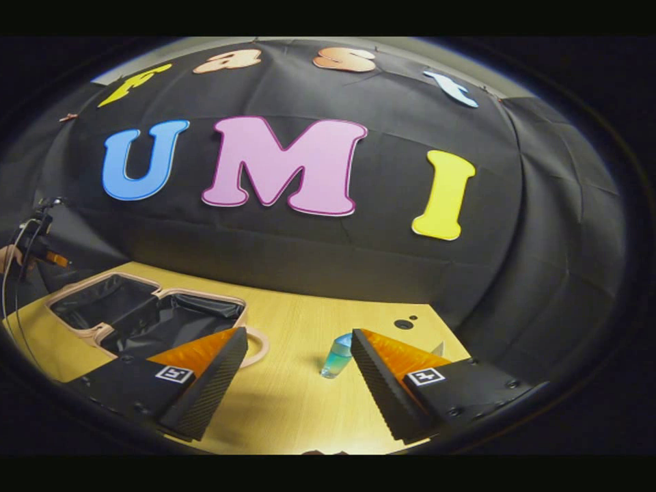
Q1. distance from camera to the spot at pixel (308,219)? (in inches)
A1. Roughly 19.3 in from the viewpoint.

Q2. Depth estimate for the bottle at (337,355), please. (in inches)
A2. About 10.5 in.

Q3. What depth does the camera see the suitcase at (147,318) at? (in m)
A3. Its depth is about 0.277 m.

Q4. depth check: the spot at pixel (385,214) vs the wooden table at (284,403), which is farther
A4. The spot at pixel (385,214) is further.

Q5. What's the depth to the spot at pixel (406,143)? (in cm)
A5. 42.1 cm.

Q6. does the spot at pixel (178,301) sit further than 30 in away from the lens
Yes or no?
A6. no

